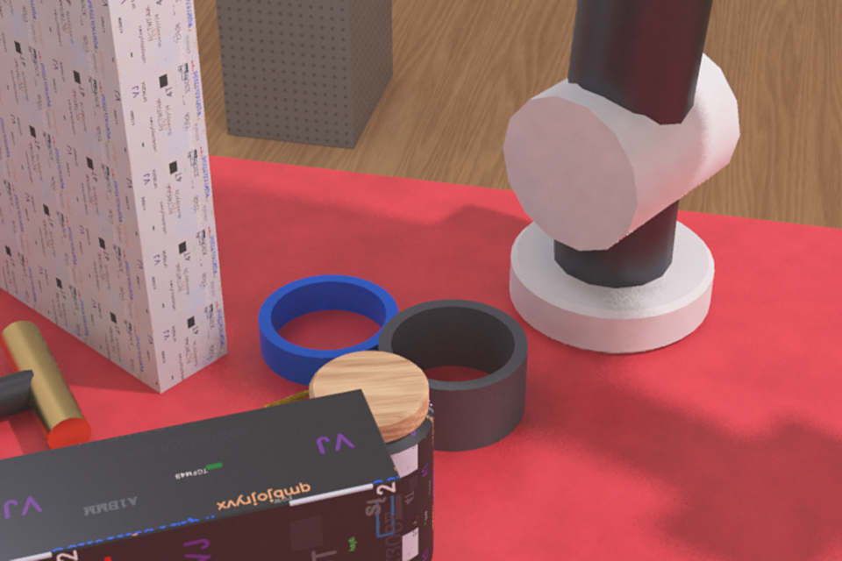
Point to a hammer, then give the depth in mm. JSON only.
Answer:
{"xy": [39, 387], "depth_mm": 915}

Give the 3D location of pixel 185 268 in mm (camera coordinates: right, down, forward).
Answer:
(-145, -7, 921)

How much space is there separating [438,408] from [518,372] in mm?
53

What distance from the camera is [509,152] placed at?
958 mm

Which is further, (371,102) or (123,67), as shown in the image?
(371,102)

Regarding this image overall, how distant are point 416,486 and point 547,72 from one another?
2.614m

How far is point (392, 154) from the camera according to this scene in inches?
118.63

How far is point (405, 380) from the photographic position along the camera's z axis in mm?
764

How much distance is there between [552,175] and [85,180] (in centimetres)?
28.8

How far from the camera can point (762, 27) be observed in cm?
348.9

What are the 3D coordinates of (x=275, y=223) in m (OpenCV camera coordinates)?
(-0.108, -0.043, 1.113)

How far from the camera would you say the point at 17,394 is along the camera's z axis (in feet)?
3.014

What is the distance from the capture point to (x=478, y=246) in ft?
3.565

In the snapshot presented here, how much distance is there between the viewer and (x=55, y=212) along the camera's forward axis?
94.0 centimetres

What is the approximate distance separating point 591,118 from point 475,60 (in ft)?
8.165

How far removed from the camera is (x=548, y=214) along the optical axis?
0.958 metres

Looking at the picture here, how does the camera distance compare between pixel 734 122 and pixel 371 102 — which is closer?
pixel 734 122

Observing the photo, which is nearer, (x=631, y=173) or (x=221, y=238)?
(x=631, y=173)
